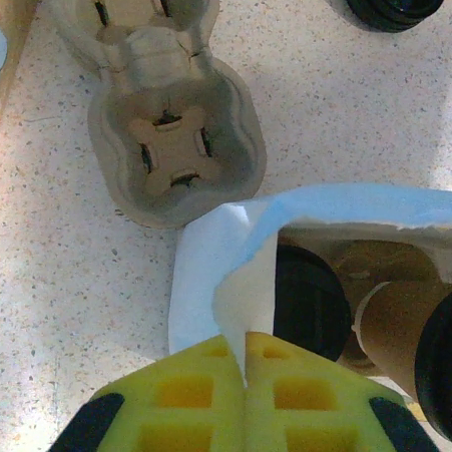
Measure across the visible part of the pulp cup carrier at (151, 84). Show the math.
Actual span ~ 8.9 cm
Endpoints: (90, 105), (222, 62)
Span in pixels = sqrt((222 - 90)**2 + (105 - 62)**2) = 139 px
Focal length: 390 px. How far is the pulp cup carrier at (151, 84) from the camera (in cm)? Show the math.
Depth = focal length * actual span / span in pixels = 390 * 8.9 / 139 = 25.0 cm
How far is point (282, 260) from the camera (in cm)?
22.8
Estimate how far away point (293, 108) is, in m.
0.350
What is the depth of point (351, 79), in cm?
36.5
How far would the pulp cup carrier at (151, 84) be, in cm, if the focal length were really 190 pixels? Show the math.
Depth = focal length * actual span / span in pixels = 190 * 8.9 / 139 = 12.2 cm
